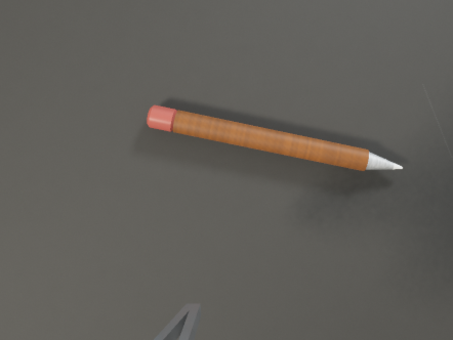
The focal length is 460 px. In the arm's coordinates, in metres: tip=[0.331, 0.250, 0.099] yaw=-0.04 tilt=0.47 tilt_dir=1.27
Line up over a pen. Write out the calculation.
Pen: at (265, 139)
Going straight down, the gripper lands at: (311, 276)
Gap right in the picture ≈ -0.020 m
Gap up in the picture ≈ 0.054 m
Picture right, in the arm's axes = (cos(yaw), sin(yaw)) = (cos(-0.04), sin(-0.04)) = (0.999, -0.040)
Picture up, in the arm's axes = (-sin(yaw), cos(yaw)) = (0.040, 0.999)
Move = gap right × picture right + gap up × picture up = -0.020 × (0.999, -0.040) + 0.054 × (0.040, 0.999) = (-0.018, 0.055) m
Goal = tip + move = (0.331, 0.250) + (-0.018, 0.055) = (0.313, 0.305) m
Length of the move = √((-0.018)² + 0.055²) = 0.058 m
Lined up before the move (within 0.02 m)? 0.058 ≥ 0.02, so no
